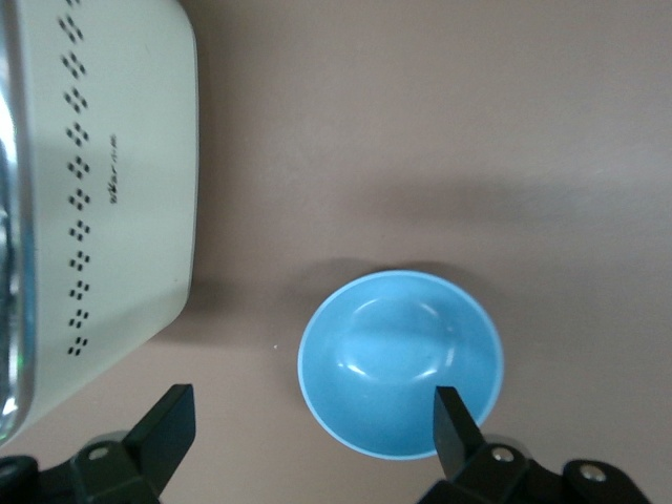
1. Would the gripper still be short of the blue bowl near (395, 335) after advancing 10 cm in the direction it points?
Yes
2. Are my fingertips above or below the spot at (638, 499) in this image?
The fingertips appear above the spot at (638, 499) in the image.
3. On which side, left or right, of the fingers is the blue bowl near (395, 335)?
Right, no doubt.
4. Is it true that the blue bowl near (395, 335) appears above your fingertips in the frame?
Yes.
